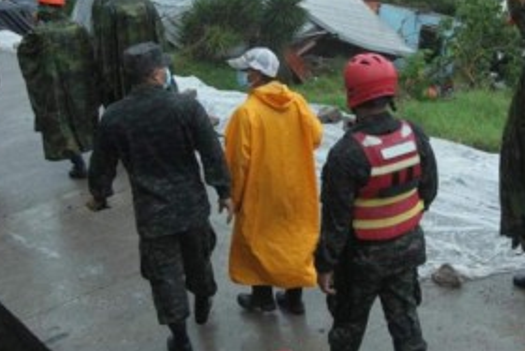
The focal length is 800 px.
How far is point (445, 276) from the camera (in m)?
4.25
